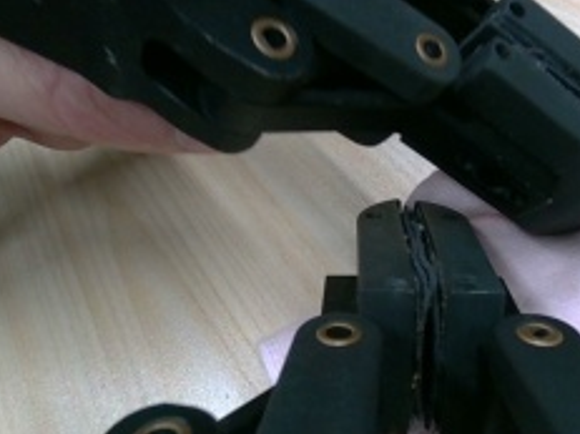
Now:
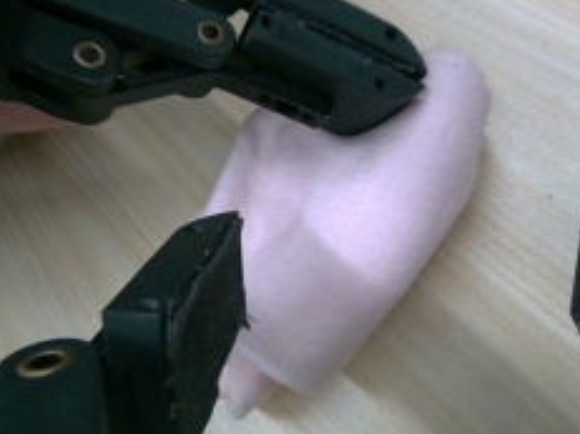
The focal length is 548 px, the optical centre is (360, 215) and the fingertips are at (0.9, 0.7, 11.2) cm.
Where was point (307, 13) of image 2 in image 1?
[549, 53]
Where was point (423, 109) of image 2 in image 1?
out of view
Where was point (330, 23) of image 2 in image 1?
[573, 72]
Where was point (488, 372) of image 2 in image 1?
out of view
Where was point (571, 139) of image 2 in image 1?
out of view
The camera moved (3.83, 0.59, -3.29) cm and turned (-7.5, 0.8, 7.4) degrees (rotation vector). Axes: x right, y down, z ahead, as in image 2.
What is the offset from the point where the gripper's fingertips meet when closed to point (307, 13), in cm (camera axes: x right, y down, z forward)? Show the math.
Match in image 1: (549, 53)
Lens distortion: small
With the camera's turn undone = (549, 53) rotated by (7.5, -0.8, -7.4) degrees = (522, -52)
Shift in x = 522 - 307 = 215 px
Pixels from centre = 522 - 360 = 162 px
Depth = (focal length * move right - pixels from centre * move ahead) / shift = (548 * 3.83 - 162 * (-3.29)) / 215 = (2098.84 - (-532.98)) / 215 = 2631.82 / 215 = 12.2 cm
Right of the camera = (x - centre x) * depth / focal length = (307 - 360) * 12.2 / 548 = -1.2 cm
Down from the camera = (y - centre y) * depth / focal length = (13 - 215) * 12.2 / 548 = -4.5 cm
Offset = (right, down, depth) - fingertips = (-1.2, -4.5, 12.2) - (0.9, 0.7, 11.2) = (-2.1, -5.2, 1.0) cm
Between the fingers? no
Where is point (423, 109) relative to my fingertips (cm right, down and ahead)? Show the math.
Match in image 1: out of view, so can't triangulate
Depth ≈ 13.4 cm
Right of the camera = (x - centre x) * depth / focal length = (423 - 360) * 13.4 / 548 = 1.5 cm
Down from the camera = (y - centre y) * depth / focal length = (109 - 215) * 13.4 / 548 = -2.6 cm
Offset = (right, down, depth) - fingertips = (1.5, -2.6, 13.4) - (0.9, 0.7, 11.2) = (0.6, -3.3, 2.2) cm
Between the fingers? no
